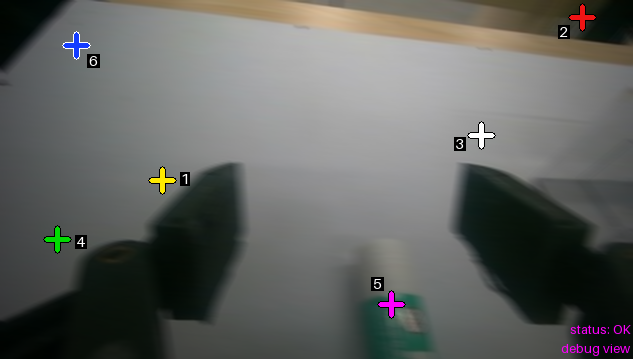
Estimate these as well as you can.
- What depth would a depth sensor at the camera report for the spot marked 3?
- 10 inches
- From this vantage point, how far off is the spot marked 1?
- 7 inches
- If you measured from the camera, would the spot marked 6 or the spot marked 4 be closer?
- the spot marked 4
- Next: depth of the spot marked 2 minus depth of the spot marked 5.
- 41 inches
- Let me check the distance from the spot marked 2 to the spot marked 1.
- 61 inches
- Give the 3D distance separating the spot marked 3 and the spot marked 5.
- 7 inches
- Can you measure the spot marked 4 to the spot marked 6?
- 7 inches
